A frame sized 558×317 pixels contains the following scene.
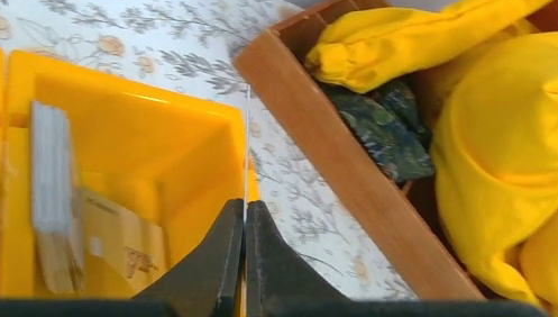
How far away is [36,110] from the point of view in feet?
0.598

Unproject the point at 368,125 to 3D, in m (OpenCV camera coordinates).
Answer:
(0.071, -0.027, 0.391)

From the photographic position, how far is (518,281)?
413 mm

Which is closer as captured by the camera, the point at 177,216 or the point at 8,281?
the point at 8,281

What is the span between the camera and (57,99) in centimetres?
20.8

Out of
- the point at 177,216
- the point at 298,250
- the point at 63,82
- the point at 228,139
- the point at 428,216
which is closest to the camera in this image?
the point at 63,82

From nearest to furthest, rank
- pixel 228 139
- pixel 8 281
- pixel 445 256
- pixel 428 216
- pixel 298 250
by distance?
pixel 8 281
pixel 228 139
pixel 298 250
pixel 445 256
pixel 428 216

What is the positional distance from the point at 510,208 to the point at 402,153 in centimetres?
8.8

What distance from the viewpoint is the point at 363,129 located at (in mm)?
388

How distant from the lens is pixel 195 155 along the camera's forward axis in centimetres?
26.9

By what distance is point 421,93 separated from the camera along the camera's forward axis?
0.467 m

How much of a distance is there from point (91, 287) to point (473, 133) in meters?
0.293

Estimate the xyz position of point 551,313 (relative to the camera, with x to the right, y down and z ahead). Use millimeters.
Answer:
(233, 132, 424)

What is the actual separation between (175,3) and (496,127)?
0.894ft

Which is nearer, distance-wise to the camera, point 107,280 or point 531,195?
point 107,280

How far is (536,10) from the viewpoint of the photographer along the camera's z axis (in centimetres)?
47.4

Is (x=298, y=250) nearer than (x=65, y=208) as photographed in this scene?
No

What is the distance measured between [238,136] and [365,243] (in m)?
0.203

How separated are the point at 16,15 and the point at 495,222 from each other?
0.369 metres

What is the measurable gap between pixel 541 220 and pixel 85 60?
35.7 centimetres

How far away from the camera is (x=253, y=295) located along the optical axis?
0.079m

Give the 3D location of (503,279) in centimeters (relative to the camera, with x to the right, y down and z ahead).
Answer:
(18.2, 9.8, 40.2)

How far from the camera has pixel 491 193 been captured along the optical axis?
14.55 inches
